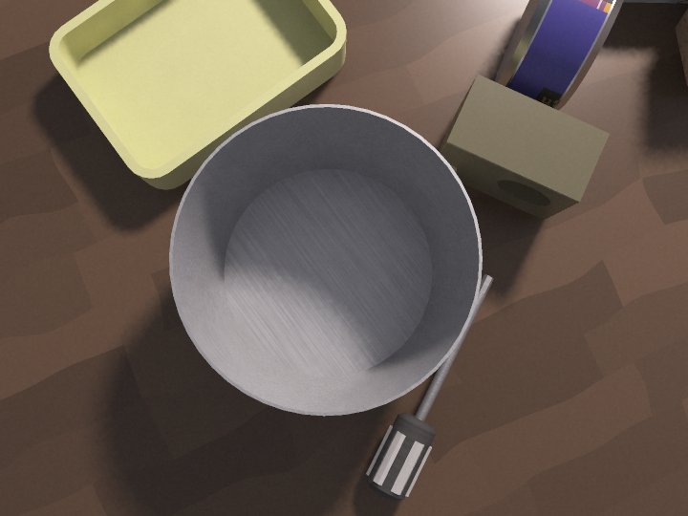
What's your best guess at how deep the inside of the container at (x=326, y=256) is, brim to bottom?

86 mm.

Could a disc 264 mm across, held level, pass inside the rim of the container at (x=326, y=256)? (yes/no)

No.

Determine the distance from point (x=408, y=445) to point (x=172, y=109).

223 mm.

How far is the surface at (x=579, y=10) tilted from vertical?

75°.

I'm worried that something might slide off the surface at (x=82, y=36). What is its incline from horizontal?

90°.

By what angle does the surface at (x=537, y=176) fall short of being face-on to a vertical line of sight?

1°.

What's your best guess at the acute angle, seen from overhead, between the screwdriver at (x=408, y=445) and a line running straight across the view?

63°.

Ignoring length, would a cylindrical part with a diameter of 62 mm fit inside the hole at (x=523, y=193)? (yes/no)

No.

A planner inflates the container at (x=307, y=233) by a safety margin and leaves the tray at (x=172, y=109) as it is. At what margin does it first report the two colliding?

25 mm.

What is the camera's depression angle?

85°.

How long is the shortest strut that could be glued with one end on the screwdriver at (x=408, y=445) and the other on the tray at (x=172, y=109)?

140 mm.

